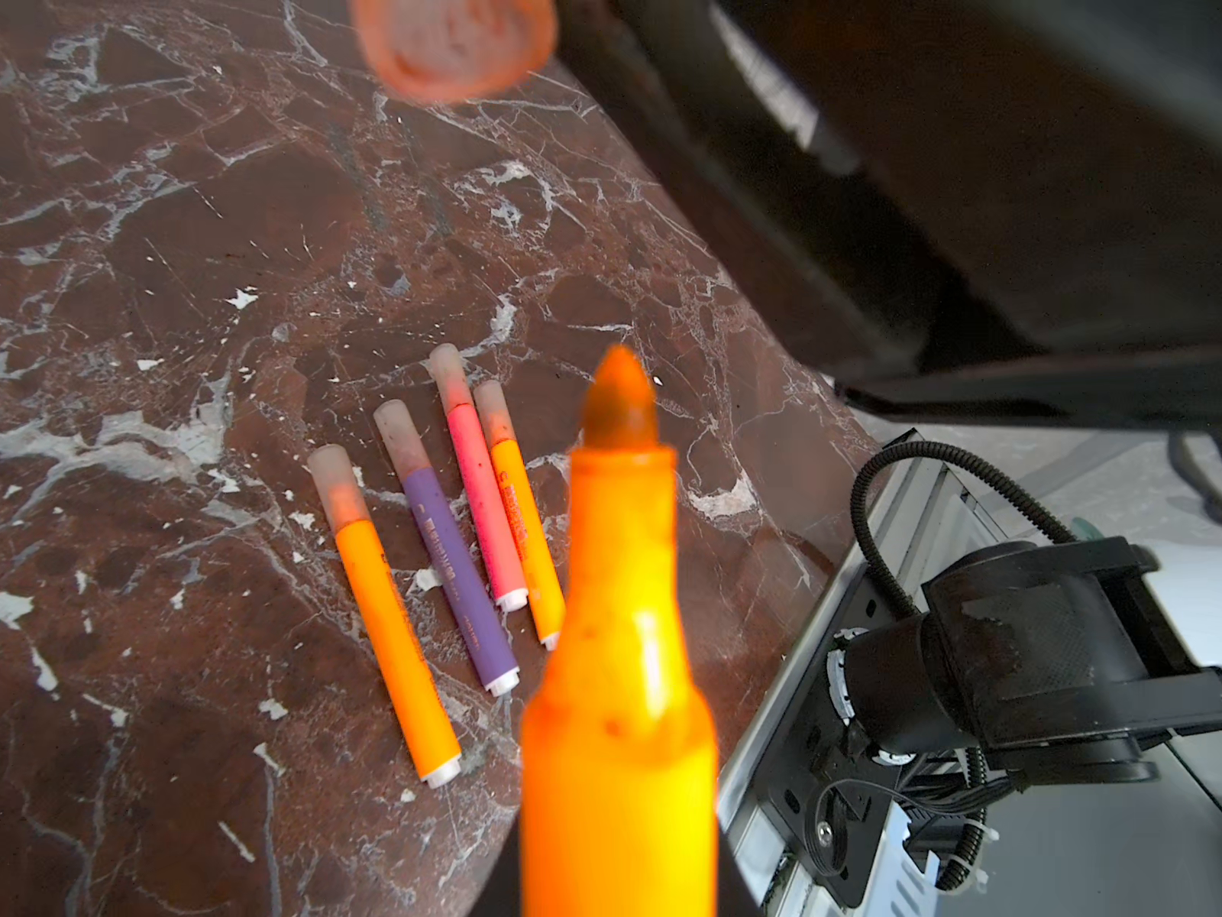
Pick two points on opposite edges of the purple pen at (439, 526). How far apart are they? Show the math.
Actual size ~ 13.5 cm
Endpoints: (388, 401), (507, 692)
Size in the image = sqrt((507 - 388)**2 + (692 - 401)**2) = 314 px
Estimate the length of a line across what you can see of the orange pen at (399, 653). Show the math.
Actual size ~ 13.5 cm
Endpoints: (323, 446), (446, 782)
Size in the image = sqrt((446 - 323)**2 + (782 - 446)**2) = 358 px
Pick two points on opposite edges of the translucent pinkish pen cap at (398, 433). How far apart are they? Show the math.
Actual size ~ 3.5 cm
Endpoints: (385, 402), (414, 470)
Size in the image = sqrt((414 - 385)**2 + (470 - 402)**2) = 74 px
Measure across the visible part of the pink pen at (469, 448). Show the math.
Actual size ~ 13.6 cm
Endpoints: (440, 344), (515, 610)
Size in the image = sqrt((515 - 440)**2 + (610 - 344)**2) = 276 px
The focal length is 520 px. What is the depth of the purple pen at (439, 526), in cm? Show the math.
Depth = focal length * actual size / size in the image = 520 * 13.5 / 314 = 22.4 cm
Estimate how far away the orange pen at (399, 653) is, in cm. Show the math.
Depth = focal length * actual size / size in the image = 520 * 13.5 / 358 = 19.6 cm
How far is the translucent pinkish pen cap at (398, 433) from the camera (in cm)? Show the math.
Depth = focal length * actual size / size in the image = 520 * 3.5 / 74 = 24.6 cm
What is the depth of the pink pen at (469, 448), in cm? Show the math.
Depth = focal length * actual size / size in the image = 520 * 13.6 / 276 = 25.6 cm
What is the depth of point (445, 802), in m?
0.192
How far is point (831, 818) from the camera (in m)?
0.258
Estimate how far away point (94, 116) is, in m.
0.252
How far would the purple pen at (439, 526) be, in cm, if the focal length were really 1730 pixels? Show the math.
Depth = focal length * actual size / size in the image = 1730 * 13.5 / 314 = 74.4 cm
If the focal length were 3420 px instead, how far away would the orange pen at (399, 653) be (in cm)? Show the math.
Depth = focal length * actual size / size in the image = 3420 * 13.5 / 358 = 129.0 cm
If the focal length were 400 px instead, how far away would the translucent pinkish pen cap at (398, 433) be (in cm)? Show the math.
Depth = focal length * actual size / size in the image = 400 * 3.5 / 74 = 18.9 cm
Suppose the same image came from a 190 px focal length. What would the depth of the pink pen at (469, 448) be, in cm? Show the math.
Depth = focal length * actual size / size in the image = 190 * 13.6 / 276 = 9.4 cm
